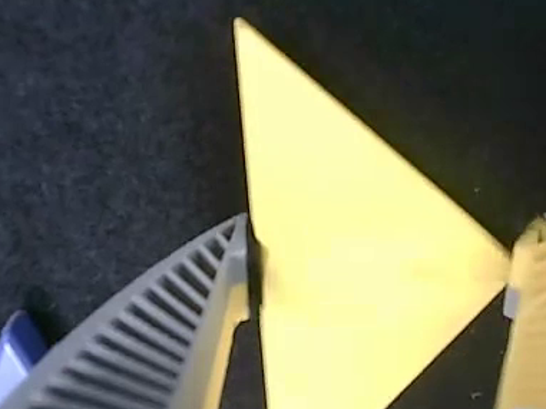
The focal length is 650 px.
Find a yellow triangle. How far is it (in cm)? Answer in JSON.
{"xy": [380, 269], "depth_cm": 11.5}
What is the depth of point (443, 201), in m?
0.111
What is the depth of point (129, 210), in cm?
11.6
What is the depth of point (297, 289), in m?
0.117
